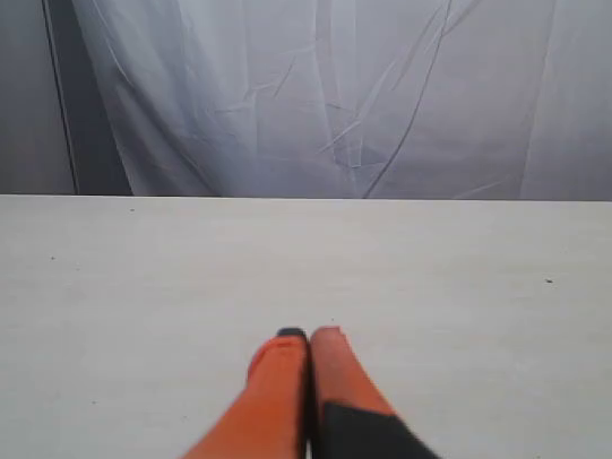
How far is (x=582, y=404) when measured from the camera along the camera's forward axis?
1.310ft

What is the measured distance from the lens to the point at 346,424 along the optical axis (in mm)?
80

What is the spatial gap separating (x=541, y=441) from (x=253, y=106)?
59.8cm

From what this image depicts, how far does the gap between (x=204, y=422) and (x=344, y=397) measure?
31.5 cm

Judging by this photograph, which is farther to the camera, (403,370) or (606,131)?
(606,131)

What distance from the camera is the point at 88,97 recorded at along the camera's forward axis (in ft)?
3.037

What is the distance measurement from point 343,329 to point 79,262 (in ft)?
0.908

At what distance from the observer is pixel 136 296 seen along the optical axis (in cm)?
50.8

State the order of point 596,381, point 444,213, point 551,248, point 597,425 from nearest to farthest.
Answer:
point 597,425 → point 596,381 → point 551,248 → point 444,213

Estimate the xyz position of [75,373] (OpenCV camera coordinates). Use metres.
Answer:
(-0.170, 0.106, 0.415)

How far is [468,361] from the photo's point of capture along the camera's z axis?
1.437 ft

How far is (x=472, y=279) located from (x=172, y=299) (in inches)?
11.31

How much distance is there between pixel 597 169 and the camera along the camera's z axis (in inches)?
33.02

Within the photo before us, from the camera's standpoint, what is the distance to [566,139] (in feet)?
2.684

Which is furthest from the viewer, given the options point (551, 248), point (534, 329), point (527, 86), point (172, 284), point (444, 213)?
point (527, 86)

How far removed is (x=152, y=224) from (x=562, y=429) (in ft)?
1.506

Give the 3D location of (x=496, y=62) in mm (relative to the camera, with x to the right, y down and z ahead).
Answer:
(262, -230, 768)

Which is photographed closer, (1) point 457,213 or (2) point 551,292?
(2) point 551,292

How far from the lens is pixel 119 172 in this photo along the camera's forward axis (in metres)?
0.994

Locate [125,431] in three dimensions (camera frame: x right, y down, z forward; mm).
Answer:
(-118, 132, 368)

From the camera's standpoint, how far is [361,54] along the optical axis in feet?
2.530

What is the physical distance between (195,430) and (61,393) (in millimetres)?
104
